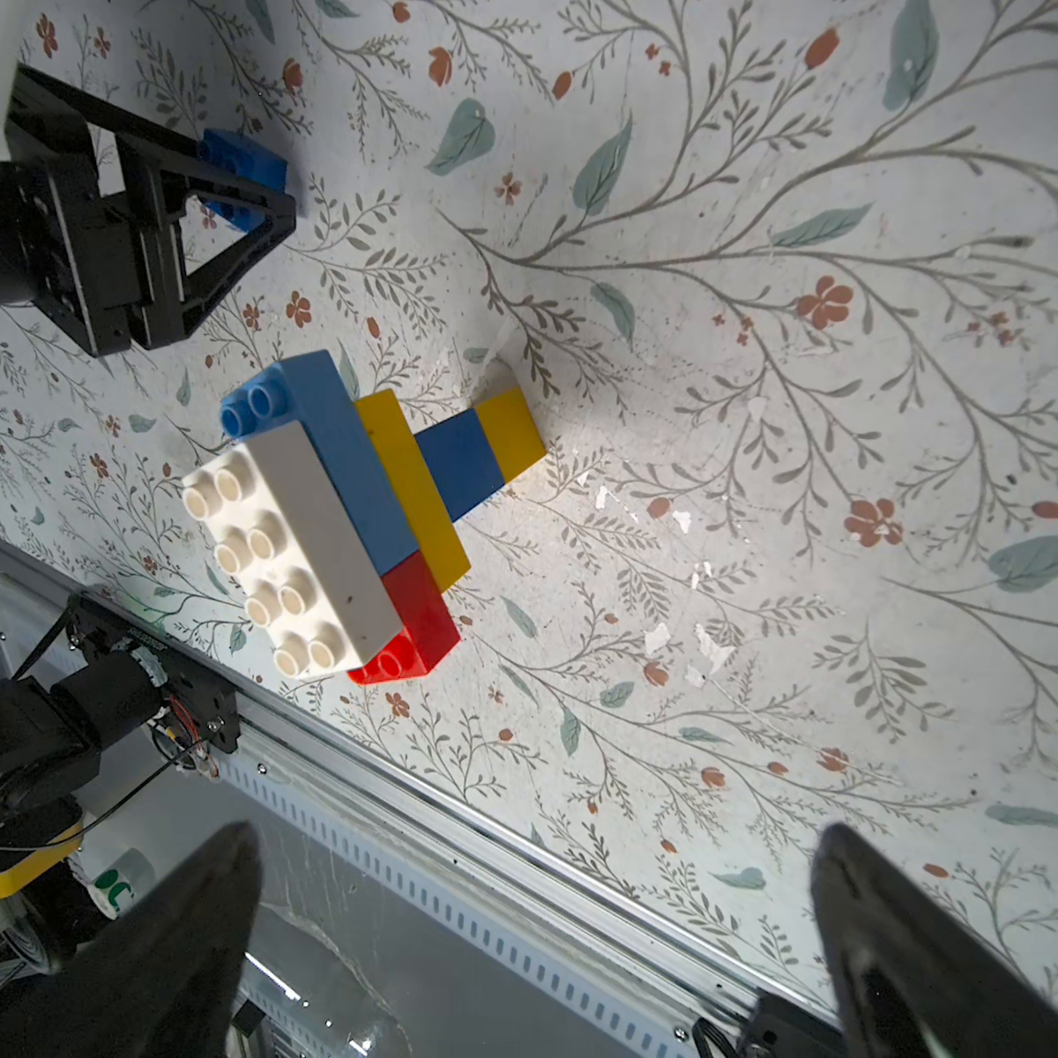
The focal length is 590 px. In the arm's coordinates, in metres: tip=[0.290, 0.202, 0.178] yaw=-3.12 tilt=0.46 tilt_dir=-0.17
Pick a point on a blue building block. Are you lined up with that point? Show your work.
Blue building block: at (353, 495)
Spot straight below the gripper: (733, 502)
Offset right in the picture ≈ -0.092 m
Offset up in the picture ≈ 0.023 m
Picture right, in the arm's axes = (cos(yaw), sin(yaw)) = (cos(-3.12), sin(-3.12)) = (-1.000, -0.022)
Picture up, in the arm's axes = (-sin(yaw), cos(yaw)) = (0.022, -1.000)
Move = offset right × picture right + offset up × picture up = -0.092 × (-1.000, -0.022) + 0.023 × (0.022, -1.000) = (0.093, -0.021) m
Target = tip + move = (0.290, 0.202) + (0.093, -0.021) = (0.383, 0.181) m
Length of the move = √(0.093² + (-0.021)²) = 0.095 m
Lined up (within 0.02 m)? 0.095 ≥ 0.02, so no
